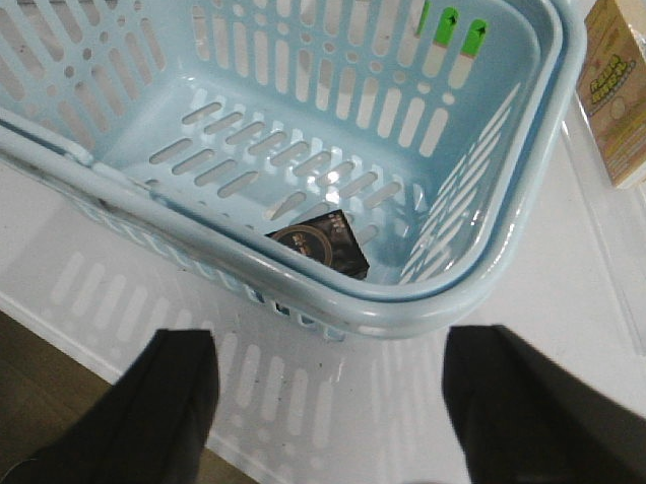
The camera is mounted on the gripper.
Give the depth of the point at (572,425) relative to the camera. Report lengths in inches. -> 3.1 inches
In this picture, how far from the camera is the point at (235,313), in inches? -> 14.7 inches
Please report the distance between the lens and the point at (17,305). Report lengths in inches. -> 14.4 inches
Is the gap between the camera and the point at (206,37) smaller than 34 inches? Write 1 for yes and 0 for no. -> 1
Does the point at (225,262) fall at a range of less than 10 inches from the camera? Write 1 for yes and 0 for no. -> 1
